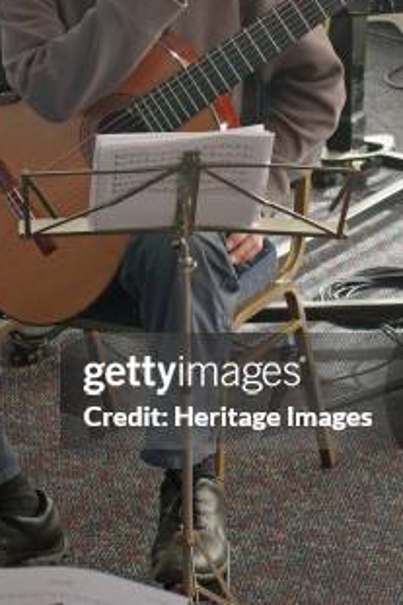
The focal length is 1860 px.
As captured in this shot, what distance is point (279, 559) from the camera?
308 centimetres

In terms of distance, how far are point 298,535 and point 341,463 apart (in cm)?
26

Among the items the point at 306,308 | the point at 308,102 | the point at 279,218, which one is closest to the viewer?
the point at 279,218

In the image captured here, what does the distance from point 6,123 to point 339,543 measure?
891 millimetres

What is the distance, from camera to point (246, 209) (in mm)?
2540

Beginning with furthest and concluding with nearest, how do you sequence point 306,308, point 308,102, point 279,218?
point 306,308 → point 308,102 → point 279,218

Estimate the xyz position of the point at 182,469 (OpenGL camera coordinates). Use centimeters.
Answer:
(-3, -26, -293)

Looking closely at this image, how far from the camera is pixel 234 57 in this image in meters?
2.84

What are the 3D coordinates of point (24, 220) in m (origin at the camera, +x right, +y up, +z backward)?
(-0.23, 0.11, -2.44)

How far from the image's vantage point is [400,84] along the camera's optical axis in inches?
211

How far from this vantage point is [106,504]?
3.25 m

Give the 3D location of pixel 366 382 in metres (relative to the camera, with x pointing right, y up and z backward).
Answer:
(0.32, -0.15, -3.65)

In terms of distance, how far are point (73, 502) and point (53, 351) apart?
23.0 inches

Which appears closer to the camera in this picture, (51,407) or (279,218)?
(279,218)

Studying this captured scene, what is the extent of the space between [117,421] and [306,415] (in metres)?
0.36

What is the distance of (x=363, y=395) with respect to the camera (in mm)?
3563

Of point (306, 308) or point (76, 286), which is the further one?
point (306, 308)

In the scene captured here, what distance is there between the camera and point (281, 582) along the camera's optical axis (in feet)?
9.91

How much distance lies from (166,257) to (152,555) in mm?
481

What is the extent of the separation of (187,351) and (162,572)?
47 centimetres

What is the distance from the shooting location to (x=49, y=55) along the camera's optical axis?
9.33 ft

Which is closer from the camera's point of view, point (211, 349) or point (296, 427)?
point (211, 349)

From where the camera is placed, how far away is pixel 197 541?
2.95 metres
